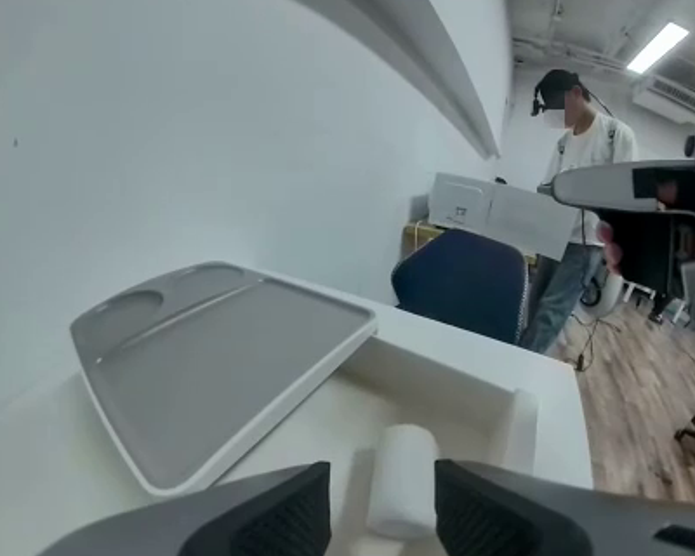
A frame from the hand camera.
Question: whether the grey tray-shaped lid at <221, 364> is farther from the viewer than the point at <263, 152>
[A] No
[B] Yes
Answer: A

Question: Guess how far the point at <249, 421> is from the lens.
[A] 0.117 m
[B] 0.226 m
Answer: A

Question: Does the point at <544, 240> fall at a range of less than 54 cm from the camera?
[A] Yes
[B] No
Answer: B

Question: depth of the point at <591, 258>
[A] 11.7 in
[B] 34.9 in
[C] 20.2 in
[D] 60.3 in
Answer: B

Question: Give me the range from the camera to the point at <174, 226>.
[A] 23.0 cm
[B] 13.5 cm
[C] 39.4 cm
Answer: C

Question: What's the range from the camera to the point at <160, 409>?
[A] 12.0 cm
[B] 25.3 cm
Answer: A

